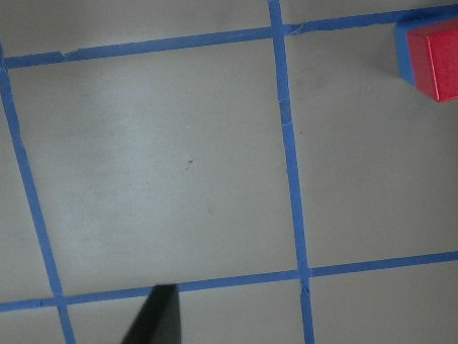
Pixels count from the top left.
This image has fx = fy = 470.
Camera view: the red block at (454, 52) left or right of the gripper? right
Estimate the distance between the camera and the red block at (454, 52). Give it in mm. 319 millimeters
